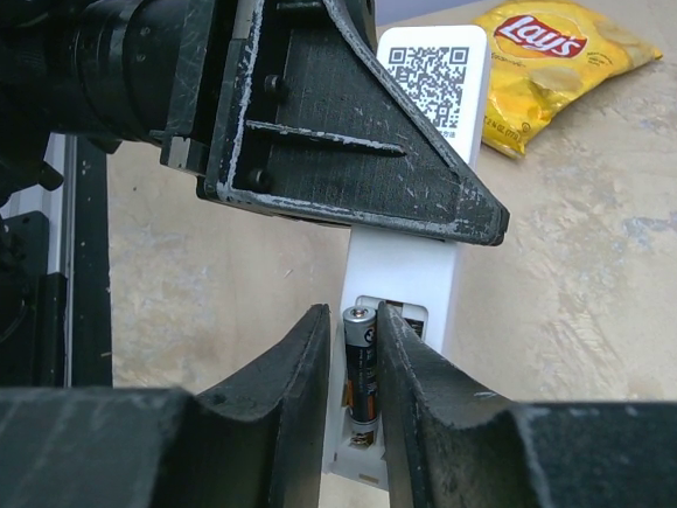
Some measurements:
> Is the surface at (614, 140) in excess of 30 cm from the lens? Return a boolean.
true
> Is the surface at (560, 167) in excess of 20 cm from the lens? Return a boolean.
true
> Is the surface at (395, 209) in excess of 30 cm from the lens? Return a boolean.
false
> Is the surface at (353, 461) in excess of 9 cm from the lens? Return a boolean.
true
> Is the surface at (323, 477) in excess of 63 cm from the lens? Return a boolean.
false
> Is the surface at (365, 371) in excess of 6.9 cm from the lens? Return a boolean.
true
